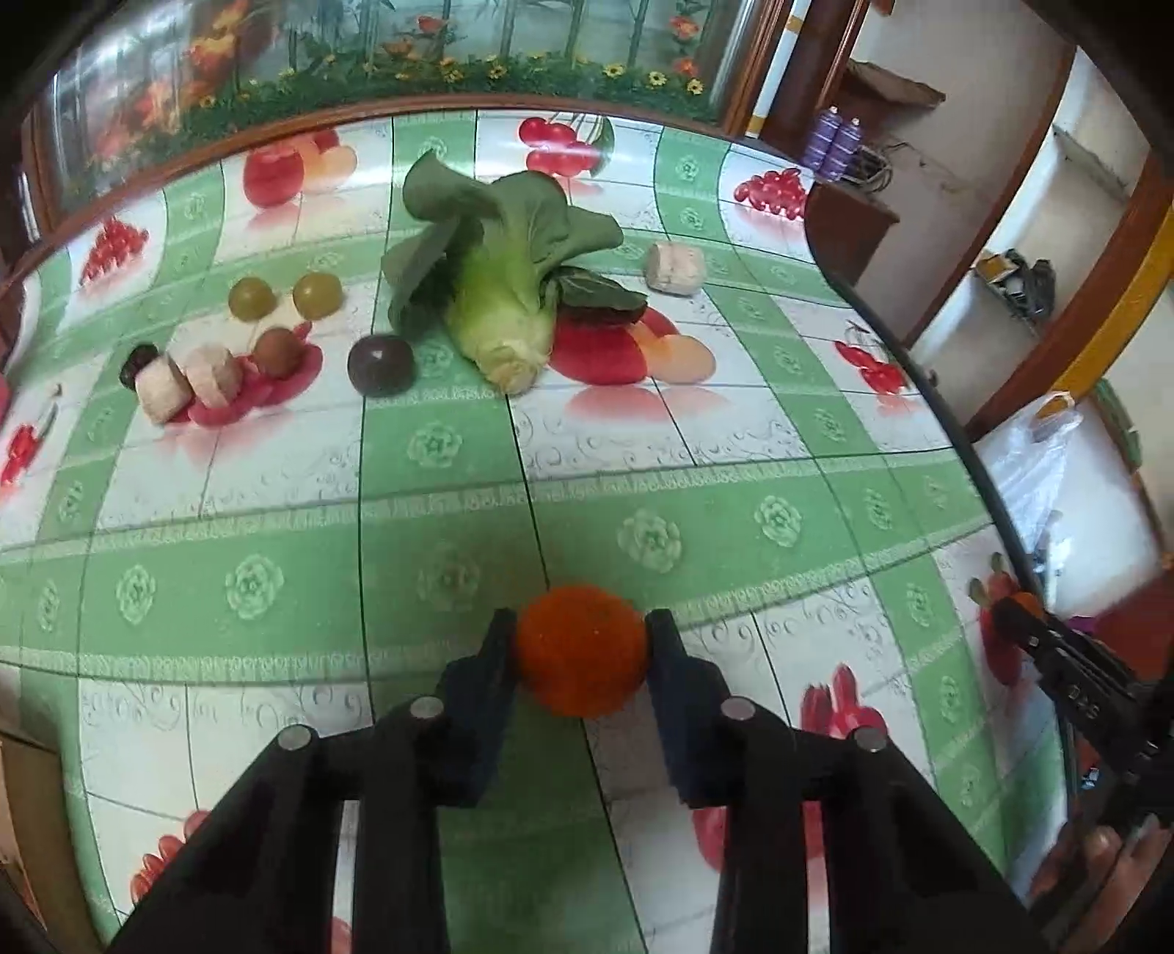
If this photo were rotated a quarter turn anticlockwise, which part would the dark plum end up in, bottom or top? bottom
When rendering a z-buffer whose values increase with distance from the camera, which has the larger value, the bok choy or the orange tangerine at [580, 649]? the bok choy
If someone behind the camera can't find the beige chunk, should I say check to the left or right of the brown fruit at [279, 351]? right
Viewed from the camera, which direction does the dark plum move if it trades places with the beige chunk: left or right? right
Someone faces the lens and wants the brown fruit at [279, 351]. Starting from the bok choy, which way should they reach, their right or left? right
